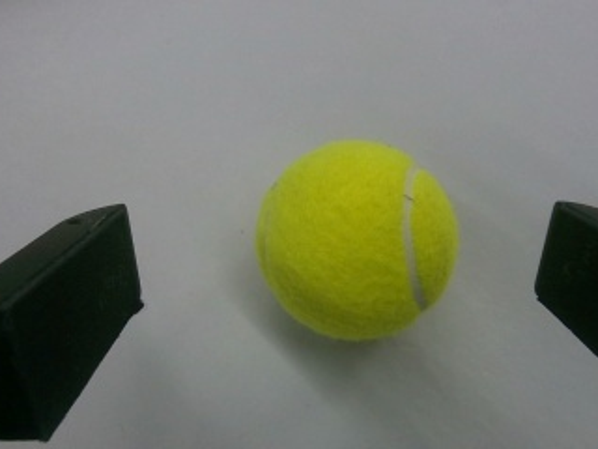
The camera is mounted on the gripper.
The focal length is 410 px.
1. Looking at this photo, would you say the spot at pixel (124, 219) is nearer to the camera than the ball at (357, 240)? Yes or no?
Yes.
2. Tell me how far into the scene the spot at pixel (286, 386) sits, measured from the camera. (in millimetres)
Approx. 151 millimetres.
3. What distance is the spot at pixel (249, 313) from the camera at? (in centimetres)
Approx. 16.5 centimetres.
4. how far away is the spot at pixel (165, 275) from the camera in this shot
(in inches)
Approx. 6.9 inches.
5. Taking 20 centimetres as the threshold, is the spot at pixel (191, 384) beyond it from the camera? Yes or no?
No.
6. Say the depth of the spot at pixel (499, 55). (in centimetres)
Approx. 21.8 centimetres.
